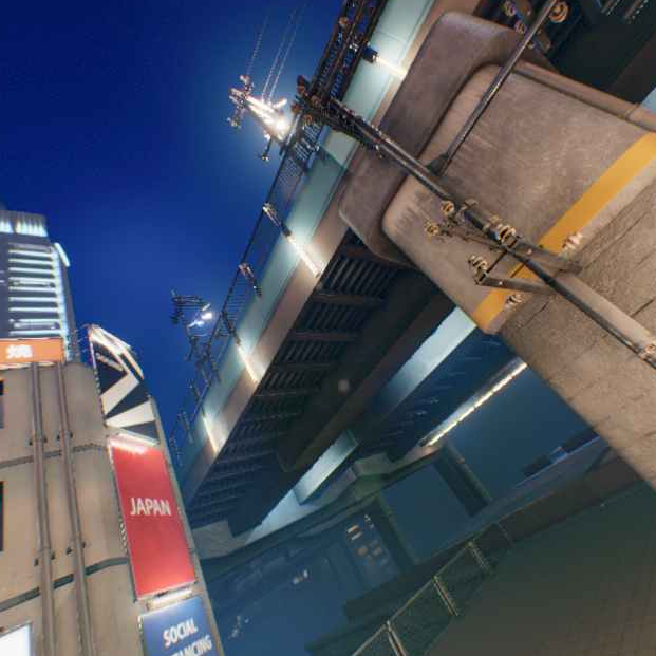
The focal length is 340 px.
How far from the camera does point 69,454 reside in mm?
8559

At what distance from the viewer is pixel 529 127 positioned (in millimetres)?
5048

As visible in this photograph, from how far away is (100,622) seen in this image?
277 inches

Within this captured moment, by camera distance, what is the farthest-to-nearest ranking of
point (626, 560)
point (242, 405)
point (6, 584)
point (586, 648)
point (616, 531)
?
1. point (242, 405)
2. point (616, 531)
3. point (626, 560)
4. point (6, 584)
5. point (586, 648)

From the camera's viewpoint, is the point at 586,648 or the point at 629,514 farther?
the point at 629,514

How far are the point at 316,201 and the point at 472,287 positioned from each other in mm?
5773

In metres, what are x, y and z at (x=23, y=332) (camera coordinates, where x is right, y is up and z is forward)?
(-35.52, -0.49, 39.75)

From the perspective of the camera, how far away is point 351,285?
11154 millimetres

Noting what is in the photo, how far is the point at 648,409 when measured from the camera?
419 cm

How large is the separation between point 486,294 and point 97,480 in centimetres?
1020

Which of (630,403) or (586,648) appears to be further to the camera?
(586,648)

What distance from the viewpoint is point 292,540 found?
39211 mm

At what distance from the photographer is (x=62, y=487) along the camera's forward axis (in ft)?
27.3

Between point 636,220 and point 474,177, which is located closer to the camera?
point 636,220

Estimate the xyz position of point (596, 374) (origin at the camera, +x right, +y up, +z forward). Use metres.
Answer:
(3.65, -0.63, 4.56)

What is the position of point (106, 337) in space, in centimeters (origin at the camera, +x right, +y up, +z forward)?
(-847, -36, 1299)

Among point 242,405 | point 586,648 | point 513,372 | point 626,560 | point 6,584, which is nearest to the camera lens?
point 586,648

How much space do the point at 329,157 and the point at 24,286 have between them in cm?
5253

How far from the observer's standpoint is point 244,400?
13.4 m

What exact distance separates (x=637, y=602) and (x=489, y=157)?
796 centimetres

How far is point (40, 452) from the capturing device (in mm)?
8313

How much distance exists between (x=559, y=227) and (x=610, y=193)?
64 cm

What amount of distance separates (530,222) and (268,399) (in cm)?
1179
